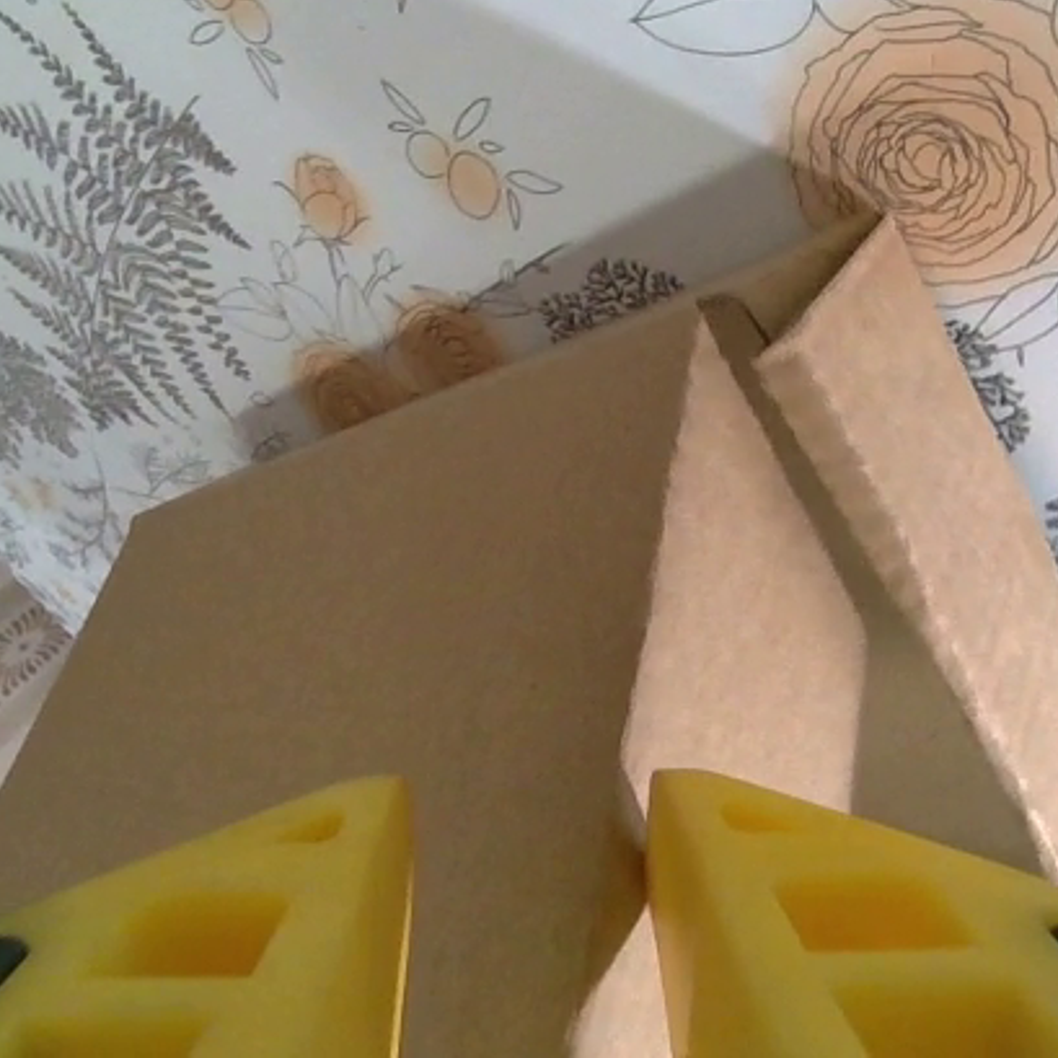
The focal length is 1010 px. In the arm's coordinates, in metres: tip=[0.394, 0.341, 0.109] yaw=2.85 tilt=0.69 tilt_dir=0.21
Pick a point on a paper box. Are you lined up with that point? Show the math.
Paper box: pixel (723, 534)
Spot straight below the gripper: (647, 664)
Error right in the image ≈ -0.003 m
Error up in the image ≈ -0.004 m
Image right, in the arm's axes = (cos(yaw), sin(yaw)) = (cos(2.85), sin(2.85)) = (-0.958, 0.287)
Image up, in the arm's axes = (-sin(yaw), cos(yaw)) = (-0.287, -0.958)
Move = error right * image right + error up * image up = -0.003 * (-0.958, 0.287) + (-0.004) * (-0.287, -0.958) = (0.004, 0.003) m
Target = tip + move = (0.394, 0.341) + (0.004, 0.003) = (0.398, 0.344) m
Distance to move = sqrt(0.004^2 + 0.003^2) = 0.005 m
Lined up (within 0.02 m)? 0.005 < 0.02, so yes
